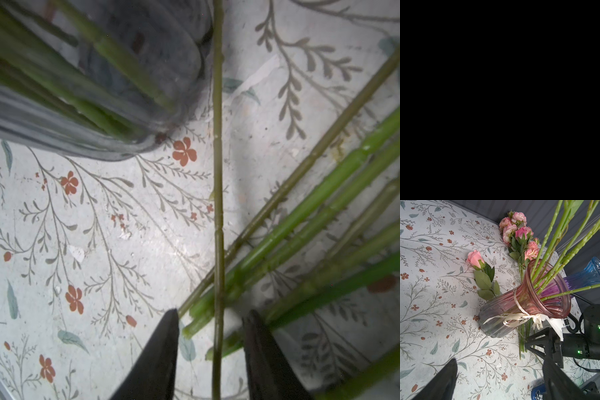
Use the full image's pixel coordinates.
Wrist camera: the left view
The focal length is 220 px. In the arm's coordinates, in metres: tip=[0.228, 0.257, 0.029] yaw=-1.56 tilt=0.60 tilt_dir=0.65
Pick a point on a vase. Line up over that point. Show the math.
Vase: pixel (167, 69)
Going straight down, the gripper lands at: (218, 309)
Offset right in the picture ≈ -0.010 m
Offset up in the picture ≈ 0.094 m
Picture right, in the arm's axes = (cos(yaw), sin(yaw)) = (cos(-1.56), sin(-1.56)) = (0.011, -1.000)
Picture up, in the arm's axes = (-sin(yaw), cos(yaw)) = (1.000, 0.011)
Move = offset right × picture right + offset up × picture up = -0.010 × (0.011, -1.000) + 0.094 × (1.000, 0.011) = (0.094, 0.011) m
Target = tip + move = (0.228, 0.257) + (0.094, 0.011) = (0.322, 0.268) m
Distance to move = √(0.094² + 0.011²) = 0.095 m
Already lined up (within 0.02 m)? 0.095 ≥ 0.02, so no
